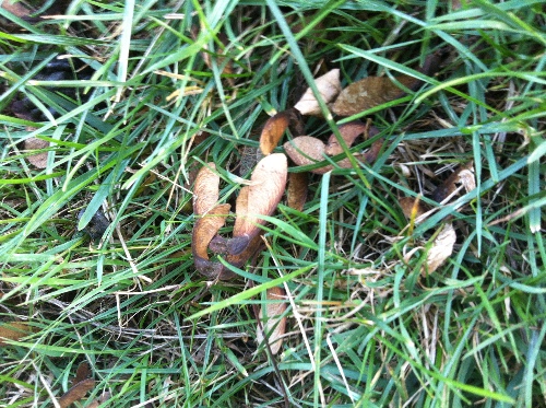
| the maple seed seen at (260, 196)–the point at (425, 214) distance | 54mm |
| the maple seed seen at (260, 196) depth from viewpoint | 276mm |
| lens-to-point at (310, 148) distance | 282mm |
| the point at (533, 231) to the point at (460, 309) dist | 34mm |
